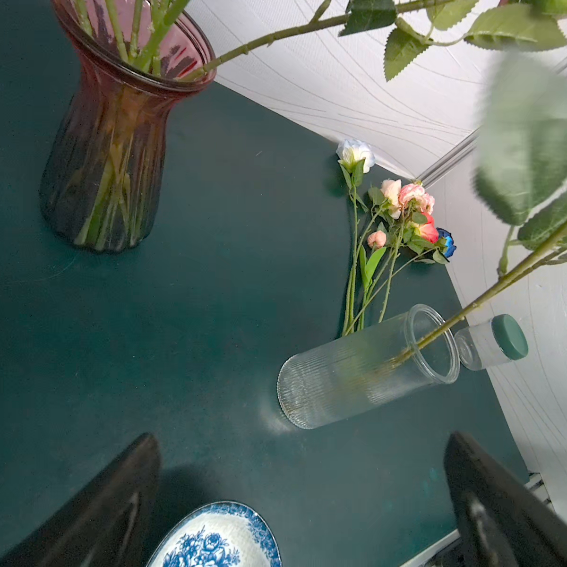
In image space from the wrist cam, does the gripper go up or down toward the dark vase? Up.
how far is the dark vase in front of gripper along the direction its pointing 8.5 inches.
For a student exercise: find the displacement, in the gripper frame, from the fingertips to the blue-and-white bowl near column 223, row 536. Left 2.7 inches, then down 9.0 inches, then forward 3.4 inches.
How far does the dark vase sit to either side of the jaws? Left 6.9 inches.
